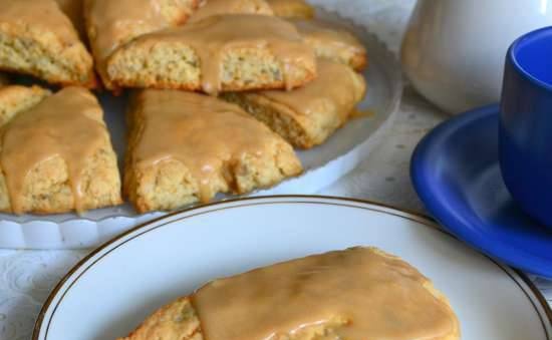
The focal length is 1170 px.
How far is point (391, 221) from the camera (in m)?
0.48
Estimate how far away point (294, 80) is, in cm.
56.6
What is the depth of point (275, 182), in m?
0.52
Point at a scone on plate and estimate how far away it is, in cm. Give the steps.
Location: (217, 56)
Endpoints: (108, 62), (311, 50)
Apparent size = sqrt((311 - 108)^2 + (62 - 50)^2) = 203 px
Actual size: about 9.8 cm
Depth = focal length * actual size / apparent size = 1170 * 9.8 / 203 = 56.5 cm
